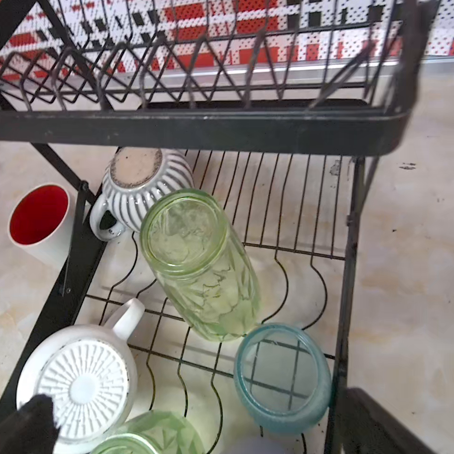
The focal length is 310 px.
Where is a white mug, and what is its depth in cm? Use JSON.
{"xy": [40, 221], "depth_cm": 41.6}
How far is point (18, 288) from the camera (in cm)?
43.9
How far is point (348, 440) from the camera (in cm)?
9.1
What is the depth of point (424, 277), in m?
0.306
